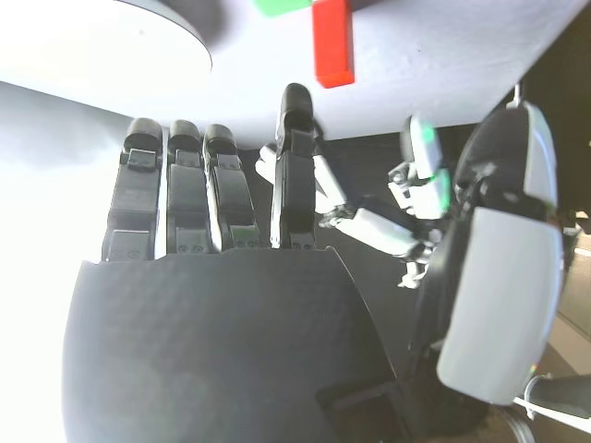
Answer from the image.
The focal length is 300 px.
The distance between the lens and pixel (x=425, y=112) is 53.0 centimetres.
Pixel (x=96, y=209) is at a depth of 48.6 centimetres.
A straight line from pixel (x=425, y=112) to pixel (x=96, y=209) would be 60.3 centimetres long.
